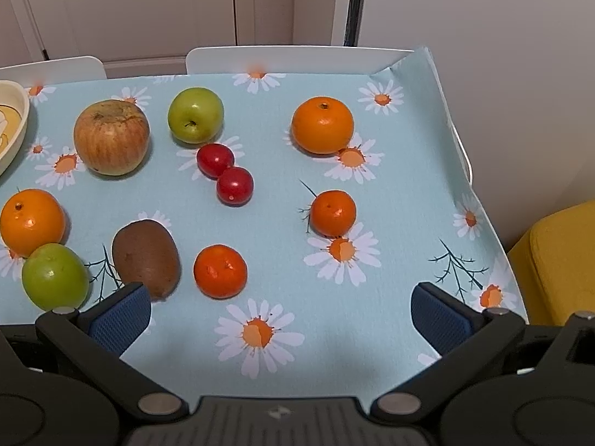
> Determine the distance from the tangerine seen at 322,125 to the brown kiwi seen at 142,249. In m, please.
0.190 m
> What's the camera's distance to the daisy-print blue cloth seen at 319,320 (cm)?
28.7 cm
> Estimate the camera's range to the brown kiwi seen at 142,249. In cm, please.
28.2 cm
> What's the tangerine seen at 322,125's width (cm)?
5.8 cm
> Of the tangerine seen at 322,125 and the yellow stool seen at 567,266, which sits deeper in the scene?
the yellow stool
